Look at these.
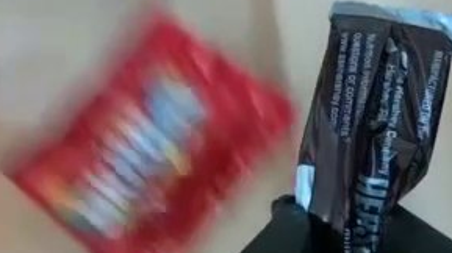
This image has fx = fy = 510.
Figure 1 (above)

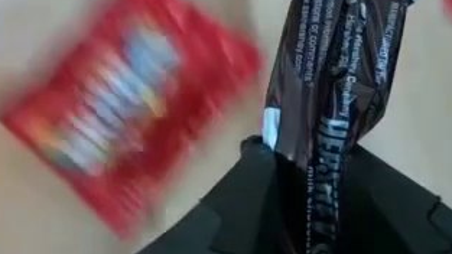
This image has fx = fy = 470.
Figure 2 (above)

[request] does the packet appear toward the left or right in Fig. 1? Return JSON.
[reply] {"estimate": "left"}
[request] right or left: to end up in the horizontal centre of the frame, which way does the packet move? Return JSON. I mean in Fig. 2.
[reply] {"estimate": "right"}
